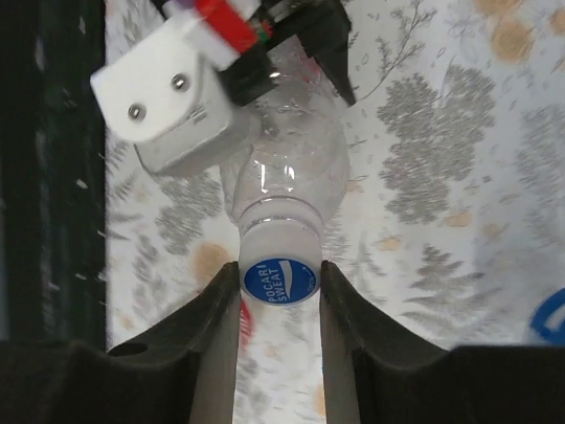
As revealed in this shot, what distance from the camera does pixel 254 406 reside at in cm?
39.0

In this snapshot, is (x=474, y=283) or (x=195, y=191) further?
(x=195, y=191)

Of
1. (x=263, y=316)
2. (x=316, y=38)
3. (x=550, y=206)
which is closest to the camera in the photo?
(x=316, y=38)

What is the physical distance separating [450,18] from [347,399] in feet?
1.081

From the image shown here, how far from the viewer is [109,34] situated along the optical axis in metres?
0.380

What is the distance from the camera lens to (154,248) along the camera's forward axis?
394 mm

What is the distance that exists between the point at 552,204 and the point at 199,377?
33.9 cm

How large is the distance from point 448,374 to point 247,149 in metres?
0.130

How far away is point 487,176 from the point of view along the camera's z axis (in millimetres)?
327

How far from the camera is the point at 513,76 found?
1.038 ft

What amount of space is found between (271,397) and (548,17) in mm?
393

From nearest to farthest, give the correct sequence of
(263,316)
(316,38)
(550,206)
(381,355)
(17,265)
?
1. (381,355)
2. (316,38)
3. (550,206)
4. (263,316)
5. (17,265)

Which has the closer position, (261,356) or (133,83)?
(133,83)

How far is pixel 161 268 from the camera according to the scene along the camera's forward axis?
15.53 inches

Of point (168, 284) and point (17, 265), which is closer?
point (168, 284)

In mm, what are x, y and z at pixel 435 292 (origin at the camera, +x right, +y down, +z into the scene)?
(130, 68, 345)

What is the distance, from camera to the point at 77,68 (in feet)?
1.292

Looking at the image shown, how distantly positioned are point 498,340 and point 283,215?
284 millimetres

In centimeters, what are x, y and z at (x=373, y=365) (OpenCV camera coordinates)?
(1.3, 2.2, 5.9)

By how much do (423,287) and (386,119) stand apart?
0.472 ft

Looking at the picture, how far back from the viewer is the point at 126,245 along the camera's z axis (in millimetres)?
400

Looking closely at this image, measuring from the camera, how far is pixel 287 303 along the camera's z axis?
143 millimetres

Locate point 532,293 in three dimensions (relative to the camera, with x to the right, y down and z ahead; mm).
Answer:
(203, 66, 329)
